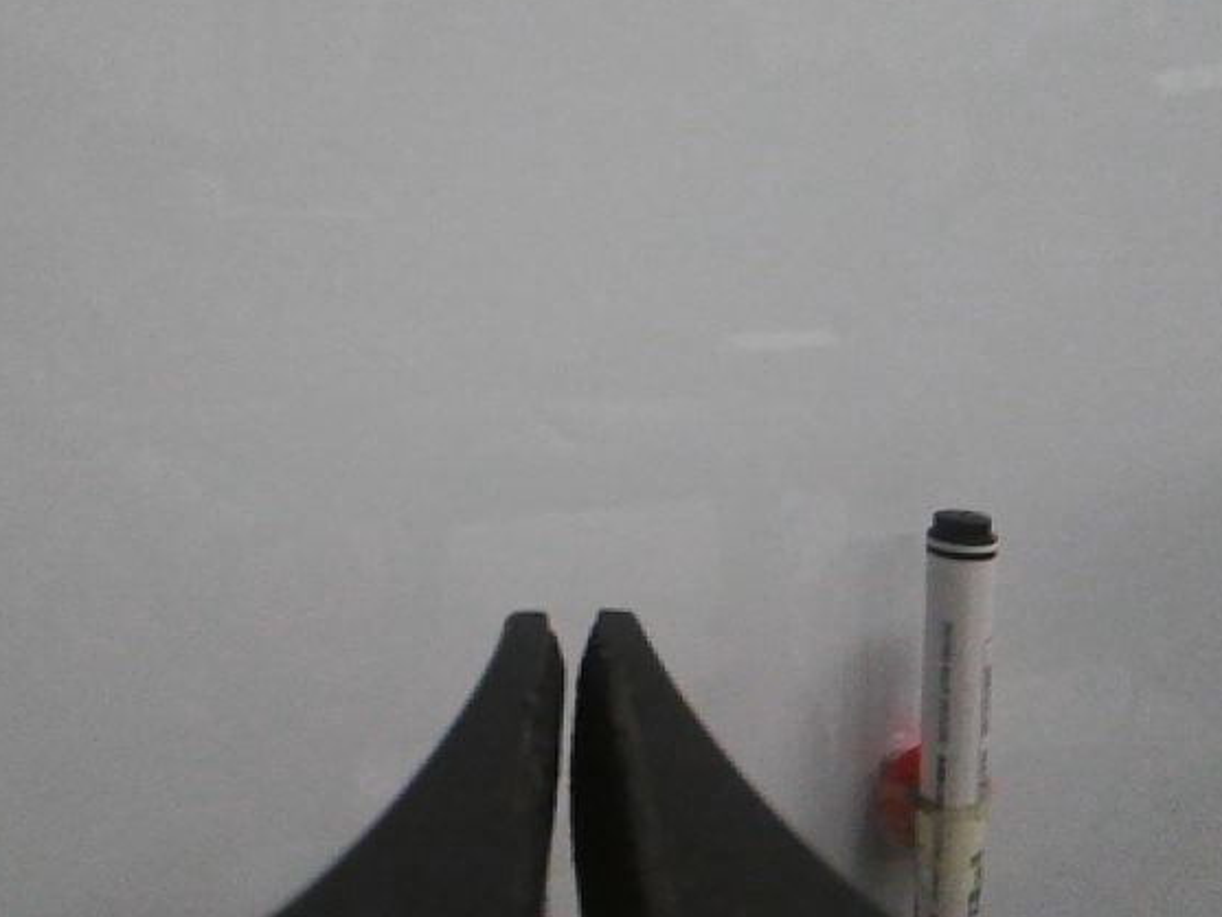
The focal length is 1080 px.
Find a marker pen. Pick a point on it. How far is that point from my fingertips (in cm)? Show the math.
Where the fingertips would meet: at (567, 689), depth ≈ 11.6 cm
Marker pen: at (959, 711), depth ≈ 25.2 cm
Ahead = object depth - fingertip depth = 25.2 - 11.6 = 13.6 cm
Right of the fingertips ≈ 9.0 cm
Down from the fingertips ≈ 4.3 cm
Distance = √(ahead² + right² + down²) = √(13.6² + 9.0² + 4.3²) = 16.9 cm
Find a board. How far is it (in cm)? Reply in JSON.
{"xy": [420, 229], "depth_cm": 21.8}
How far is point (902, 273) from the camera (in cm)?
25.1
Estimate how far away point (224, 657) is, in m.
0.223
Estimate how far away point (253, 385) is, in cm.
21.5
